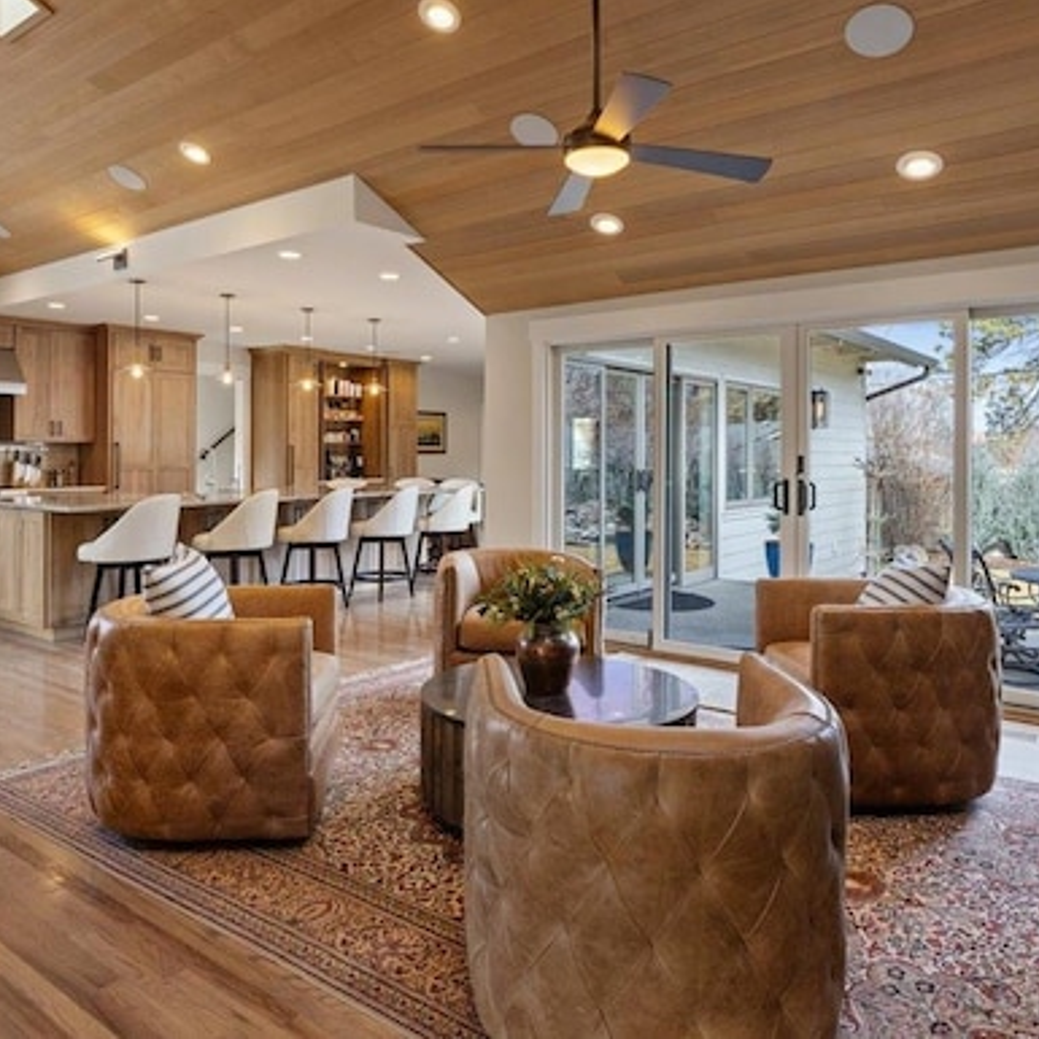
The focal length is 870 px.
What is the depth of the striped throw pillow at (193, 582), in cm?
291.6
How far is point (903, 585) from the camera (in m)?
3.21
